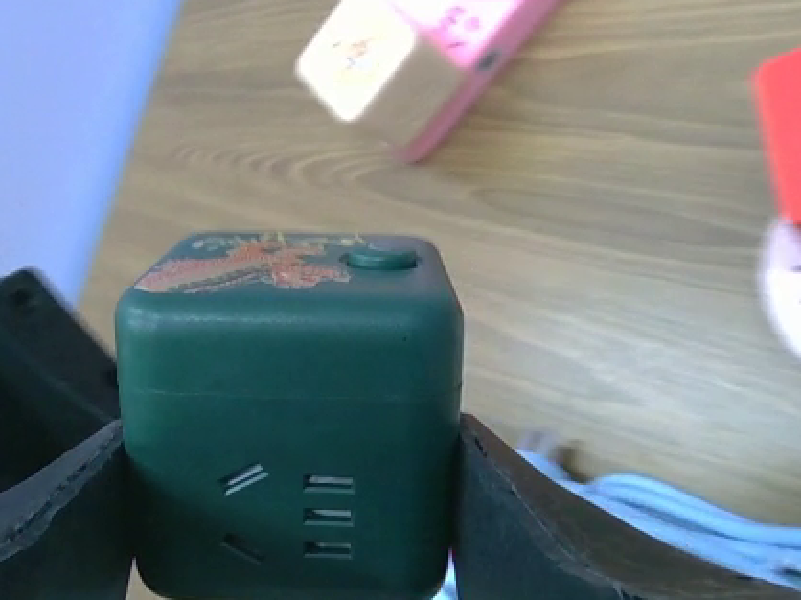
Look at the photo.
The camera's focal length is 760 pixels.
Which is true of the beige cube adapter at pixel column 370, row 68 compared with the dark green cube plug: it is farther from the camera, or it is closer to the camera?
Farther.
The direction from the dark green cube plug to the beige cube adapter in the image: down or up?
Up.
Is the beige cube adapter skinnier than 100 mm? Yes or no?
Yes.
